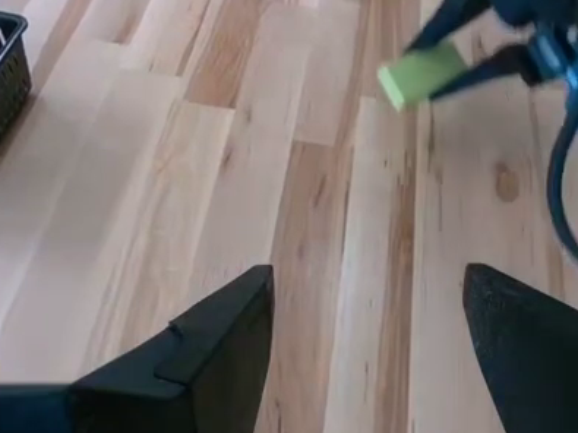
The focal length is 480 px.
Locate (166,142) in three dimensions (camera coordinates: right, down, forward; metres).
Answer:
(-0.082, -0.050, 0.326)

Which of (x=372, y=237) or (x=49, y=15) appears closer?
(x=372, y=237)

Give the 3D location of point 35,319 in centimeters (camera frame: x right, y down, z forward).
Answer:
(-13.6, 5.6, 27.0)

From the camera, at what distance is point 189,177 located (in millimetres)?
314

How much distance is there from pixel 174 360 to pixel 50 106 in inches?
12.72

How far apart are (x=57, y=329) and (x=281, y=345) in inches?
4.75

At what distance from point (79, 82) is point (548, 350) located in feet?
1.16

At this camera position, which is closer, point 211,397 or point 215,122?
point 211,397

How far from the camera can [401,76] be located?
1.006 ft

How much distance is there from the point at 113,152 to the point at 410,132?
0.671ft

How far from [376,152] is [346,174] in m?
0.03

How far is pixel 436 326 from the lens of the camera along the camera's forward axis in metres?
0.27

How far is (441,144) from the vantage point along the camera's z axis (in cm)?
33.4

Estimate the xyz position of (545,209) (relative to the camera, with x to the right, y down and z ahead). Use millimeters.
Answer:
(176, -5, 310)

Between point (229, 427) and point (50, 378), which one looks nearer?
point (229, 427)

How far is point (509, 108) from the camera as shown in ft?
1.15

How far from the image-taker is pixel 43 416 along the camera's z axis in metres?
0.04

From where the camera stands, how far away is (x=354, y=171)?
1.052ft

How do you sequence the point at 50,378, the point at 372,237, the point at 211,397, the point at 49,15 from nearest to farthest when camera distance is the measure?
1. the point at 211,397
2. the point at 50,378
3. the point at 372,237
4. the point at 49,15

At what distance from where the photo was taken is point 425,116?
345 millimetres

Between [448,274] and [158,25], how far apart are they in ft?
0.94

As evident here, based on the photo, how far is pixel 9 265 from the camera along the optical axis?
283 mm

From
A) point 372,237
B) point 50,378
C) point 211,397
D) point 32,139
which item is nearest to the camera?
point 211,397
